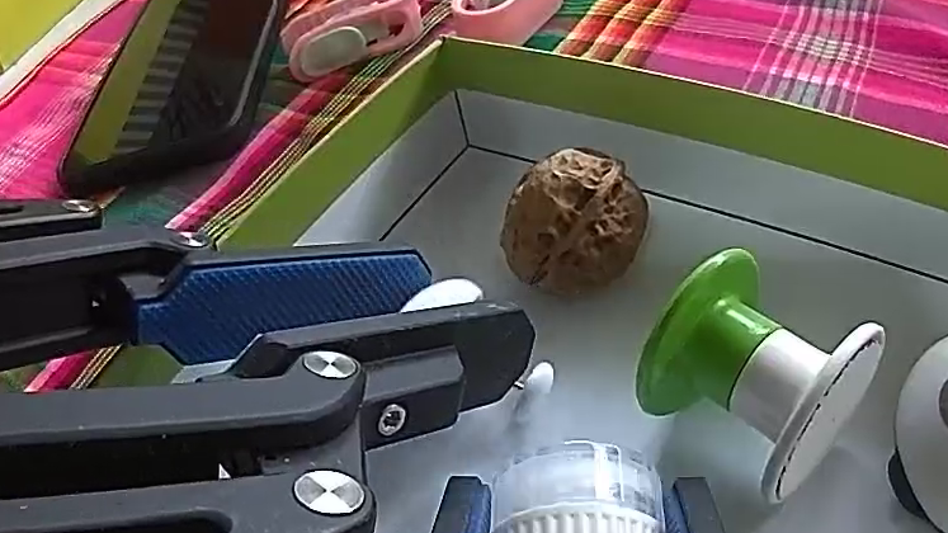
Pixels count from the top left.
Q: Suppose the picture is reflected across a vertical line. Would the black phone @ (182, 88) then sit to the right or left of the walnut @ (576, 215)?
A: right
Q: One person says the walnut @ (576, 215) is left of the black phone @ (182, 88) in the camera view; another says right. Which word did the correct person use: right or left?
A: right
Q: Scanning the photo from top to bottom, which of the walnut @ (576, 215) or the black phone @ (182, 88) would you reach last?
A: the walnut
